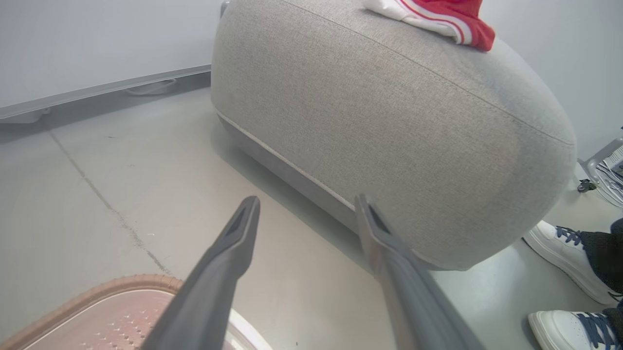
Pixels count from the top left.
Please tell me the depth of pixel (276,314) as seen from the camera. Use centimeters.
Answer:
around 34.4 centimetres
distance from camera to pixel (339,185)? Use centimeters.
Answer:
around 37.1 centimetres
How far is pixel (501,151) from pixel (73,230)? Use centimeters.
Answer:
around 59.0 centimetres
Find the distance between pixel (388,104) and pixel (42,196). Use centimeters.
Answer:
around 56.0 centimetres
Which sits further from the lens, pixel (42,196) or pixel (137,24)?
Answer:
pixel (137,24)
